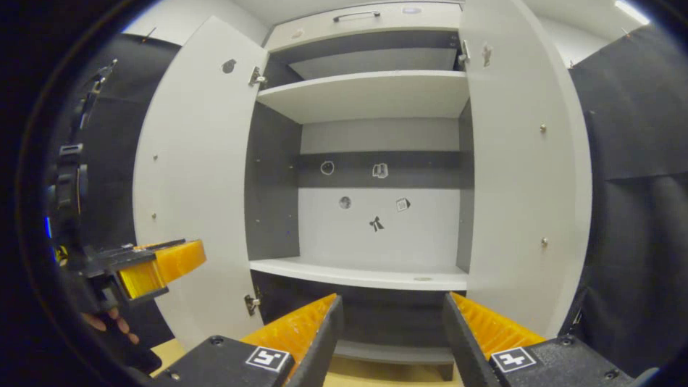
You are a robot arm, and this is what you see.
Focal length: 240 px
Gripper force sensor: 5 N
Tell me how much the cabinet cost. I can't tell from the photo.
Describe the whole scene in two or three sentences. A white and grey cabinet stands with both its doors open, showing mostly empty shelves and a few small stickers or markers on the back panel. Gripper fingers with orange pads reach in from the bottom of the view, and another orange-padded gripper is visible at the left. Dark curtains or panels hang on both sides.
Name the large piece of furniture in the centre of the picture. It is a cabinet with its doors open.
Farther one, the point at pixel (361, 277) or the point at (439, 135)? point at (439, 135)
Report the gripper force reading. The gripper force sensor reads 5 N.
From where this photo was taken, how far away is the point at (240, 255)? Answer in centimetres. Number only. 29.4
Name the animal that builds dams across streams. The beaver.
